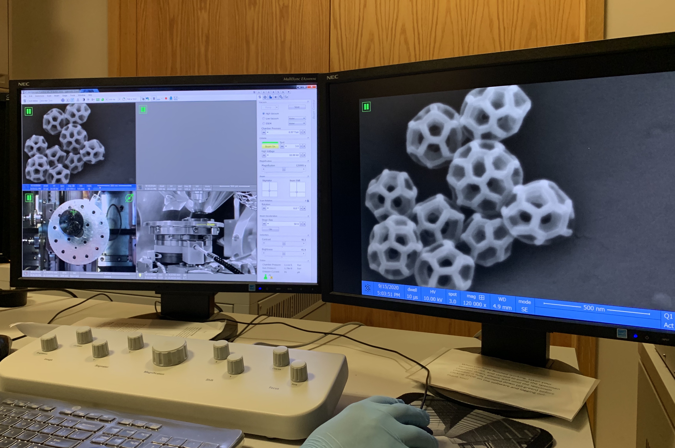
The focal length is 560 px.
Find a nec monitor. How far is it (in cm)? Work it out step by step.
Position in the image: (165, 183)
Opposite edges: (14, 183), (316, 183)
Apparent size = 316 - 14 = 302 px
Actual size: about 51.3 cm
Distance from the camera = focal length * actual size / apparent size = 560 * 51.3 / 302 = 95.1 cm
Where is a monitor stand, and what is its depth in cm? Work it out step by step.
Position in the image: (513, 352)
Opposite edges: (459, 403), (548, 333)
Apparent size = sqrt((548 - 459)^2 + (403 - 333)^2) = 113 px
Actual size: about 16.8 cm
Distance from the camera = focal length * actual size / apparent size = 560 * 16.8 / 113 = 83.3 cm
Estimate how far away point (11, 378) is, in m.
0.729
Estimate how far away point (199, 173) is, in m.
0.937
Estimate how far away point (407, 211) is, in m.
0.807
